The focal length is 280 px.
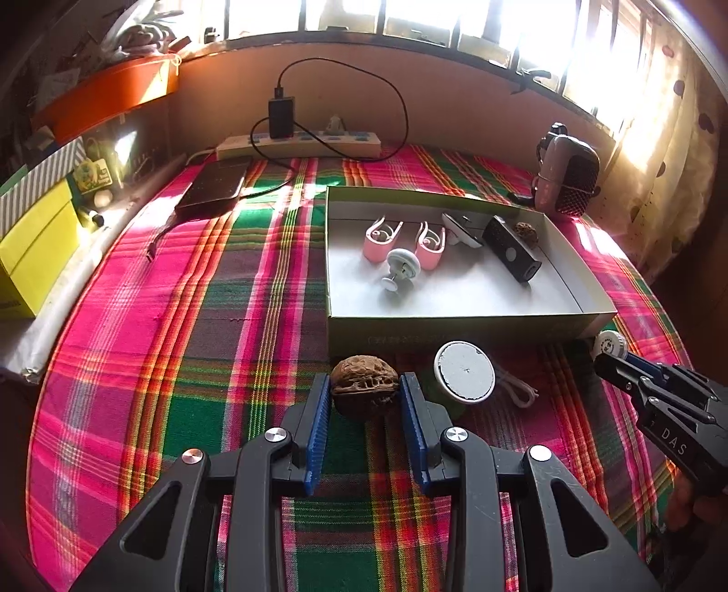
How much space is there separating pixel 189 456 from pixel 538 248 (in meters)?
0.340

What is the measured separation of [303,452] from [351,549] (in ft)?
0.241

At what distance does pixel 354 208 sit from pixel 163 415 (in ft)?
0.724

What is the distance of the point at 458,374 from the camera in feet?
0.408

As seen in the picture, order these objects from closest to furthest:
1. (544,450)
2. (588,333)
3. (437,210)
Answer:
(544,450), (588,333), (437,210)

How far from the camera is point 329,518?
0.104 meters

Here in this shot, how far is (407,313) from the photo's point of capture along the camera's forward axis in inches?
7.32

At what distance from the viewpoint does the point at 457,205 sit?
9.72 inches

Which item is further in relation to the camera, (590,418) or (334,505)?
(590,418)

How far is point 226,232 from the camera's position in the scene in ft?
0.751

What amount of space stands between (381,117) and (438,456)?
1.773 feet

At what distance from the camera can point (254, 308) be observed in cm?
17.9

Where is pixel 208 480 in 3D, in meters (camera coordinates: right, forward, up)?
(-0.044, 0.060, -0.049)

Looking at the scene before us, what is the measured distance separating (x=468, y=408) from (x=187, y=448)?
0.158 m

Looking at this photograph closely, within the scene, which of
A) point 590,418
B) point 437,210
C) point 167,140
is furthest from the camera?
point 167,140

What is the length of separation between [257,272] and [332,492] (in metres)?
0.160

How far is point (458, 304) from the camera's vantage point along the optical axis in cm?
19.7

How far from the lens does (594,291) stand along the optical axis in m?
0.195

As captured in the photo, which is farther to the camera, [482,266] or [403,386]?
[482,266]

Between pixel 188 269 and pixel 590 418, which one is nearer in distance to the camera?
pixel 590 418

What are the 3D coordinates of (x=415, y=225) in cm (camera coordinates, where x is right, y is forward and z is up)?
(4.9, 25.7, 8.1)

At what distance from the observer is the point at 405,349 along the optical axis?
15.8 cm

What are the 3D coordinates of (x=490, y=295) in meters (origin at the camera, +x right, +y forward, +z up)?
(0.101, 0.208, 0.011)
